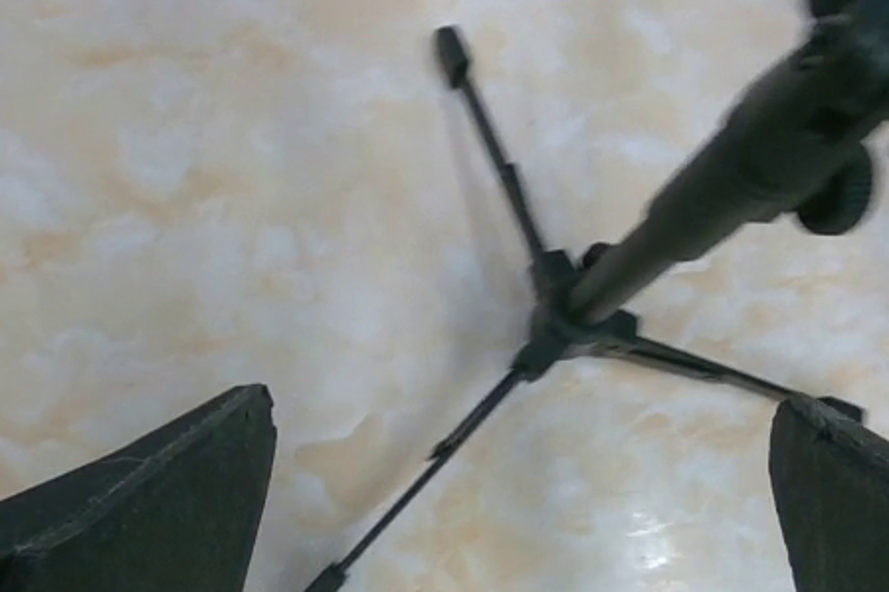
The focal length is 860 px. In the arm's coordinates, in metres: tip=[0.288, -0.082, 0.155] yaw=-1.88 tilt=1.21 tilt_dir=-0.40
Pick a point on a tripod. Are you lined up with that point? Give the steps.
Tripod: pixel (781, 163)
Spot straight below the gripper: (415, 498)
Offset right in the picture ≈ 0.045 m
Offset up in the picture ≈ 0.044 m
Picture right, in the arm's axes = (cos(yaw), sin(yaw)) = (cos(-1.88), sin(-1.88)) = (-0.304, -0.953)
Picture up, in the arm's axes = (-sin(yaw), cos(yaw)) = (0.953, -0.304)
Move = offset right × picture right + offset up × picture up = 0.045 × (-0.304, -0.953) + 0.044 × (0.953, -0.304) = (0.028, -0.056) m
Goal = tip + move = (0.288, -0.082) + (0.028, -0.056) = (0.316, -0.138) m
Distance to move = √(0.028² + (-0.056)²) = 0.063 m
Lined up (within 0.02 m)? 0.063 ≥ 0.02, so no
